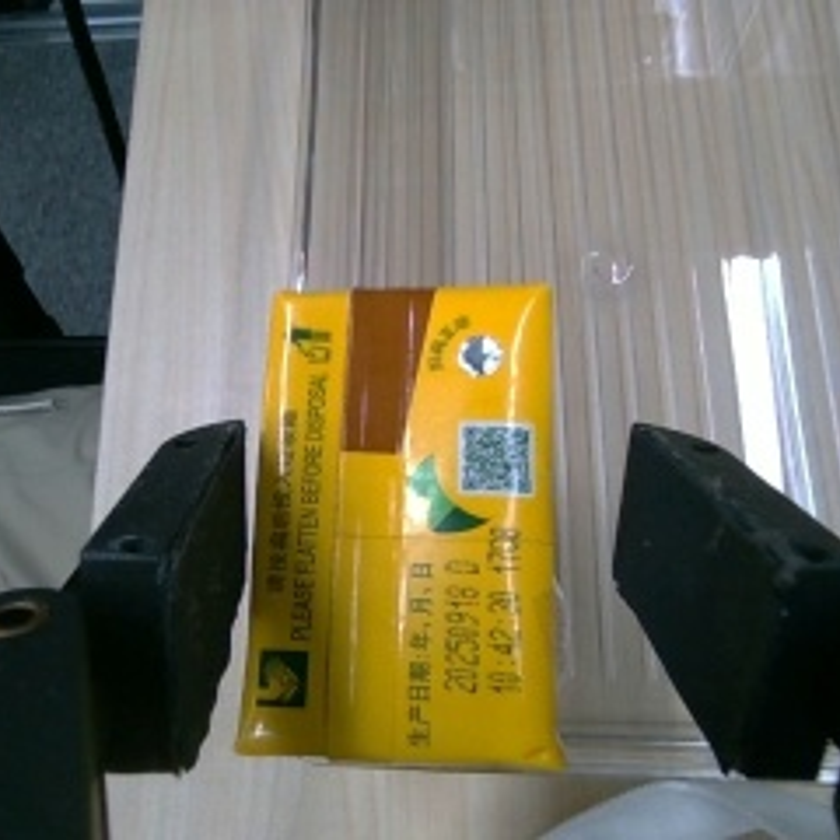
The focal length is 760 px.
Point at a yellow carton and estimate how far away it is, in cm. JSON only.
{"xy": [404, 624], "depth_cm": 9.5}
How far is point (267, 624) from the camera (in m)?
0.084
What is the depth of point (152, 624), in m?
0.069
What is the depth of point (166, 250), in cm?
24.8
